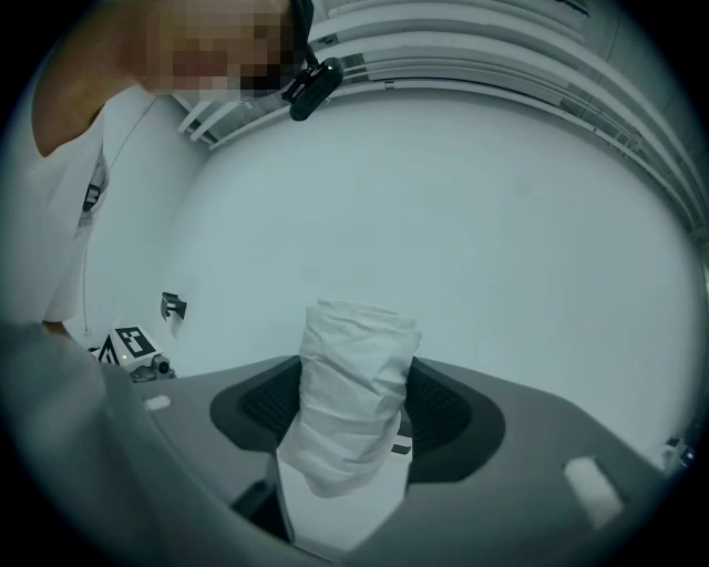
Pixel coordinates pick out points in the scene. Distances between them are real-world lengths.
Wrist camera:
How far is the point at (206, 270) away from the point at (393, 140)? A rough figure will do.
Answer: Approx. 1138 mm
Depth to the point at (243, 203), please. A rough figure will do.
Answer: Approx. 780 mm
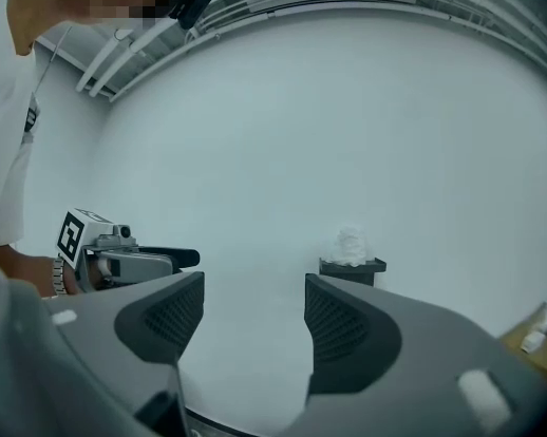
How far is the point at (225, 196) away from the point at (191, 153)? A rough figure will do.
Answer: Approx. 325 mm
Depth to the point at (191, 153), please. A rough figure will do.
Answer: Approx. 693 mm
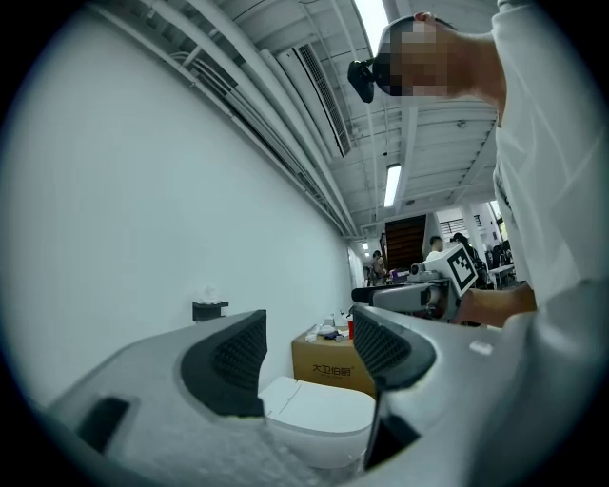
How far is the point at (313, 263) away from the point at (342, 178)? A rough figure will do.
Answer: Approx. 1698 mm
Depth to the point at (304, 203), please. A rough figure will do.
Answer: Approx. 2439 mm
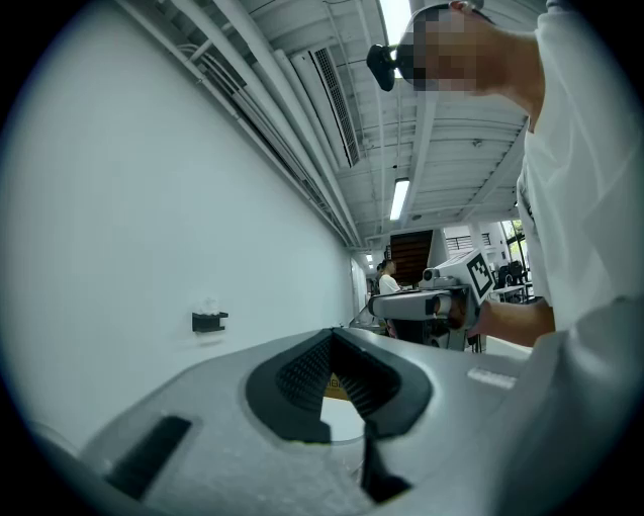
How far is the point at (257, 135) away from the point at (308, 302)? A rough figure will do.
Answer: Approx. 2081 mm
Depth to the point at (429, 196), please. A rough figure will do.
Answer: Approx. 2705 mm
